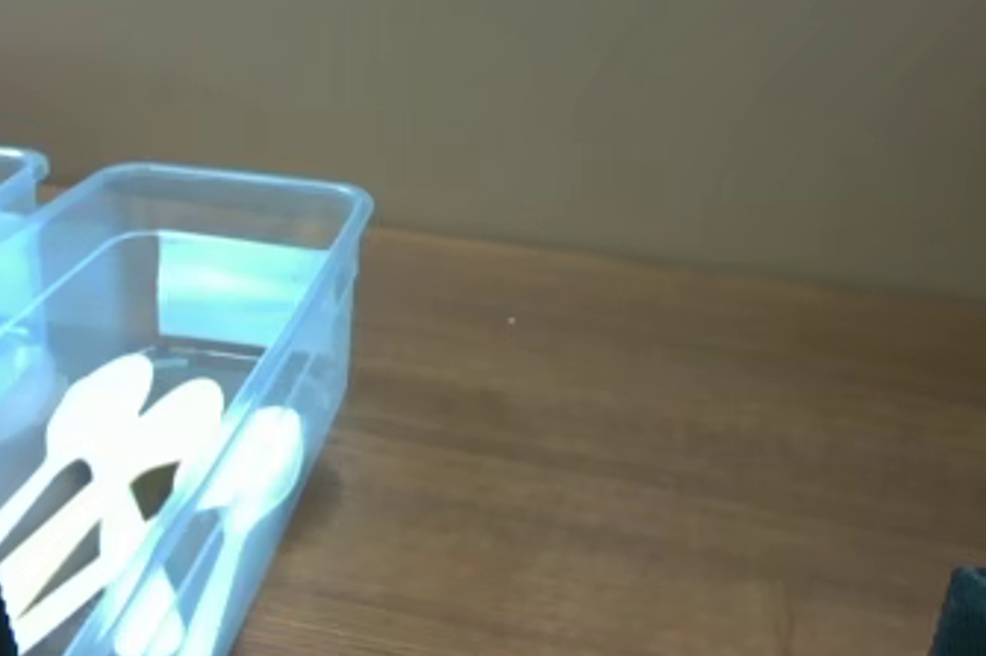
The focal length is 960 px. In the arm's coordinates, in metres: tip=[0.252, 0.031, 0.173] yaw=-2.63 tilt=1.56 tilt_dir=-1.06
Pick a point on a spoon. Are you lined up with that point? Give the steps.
Spoon: pixel (104, 398)
Spot straight below the gripper: below the image
Gap right in the image ≈ -0.148 m
Gap up in the image ≈ 0.274 m
Image right, in the arm's axes = (cos(yaw), sin(yaw)) = (cos(-2.63), sin(-2.63)) = (-0.872, -0.490)
Image up, in the arm's axes = (-sin(yaw), cos(yaw)) = (0.490, -0.872)
Move = gap right · image right + gap up · image up = -0.148 · (-0.872, -0.490) + 0.274 · (0.490, -0.872) = (0.263, -0.166) m
Goal = tip + move = (0.252, 0.031) + (0.263, -0.166) = (0.515, -0.135) m
Distance to move = √(0.263² + (-0.166)²) = 0.311 m
Lined up (within 0.02 m)? 0.311 ≥ 0.02, so no
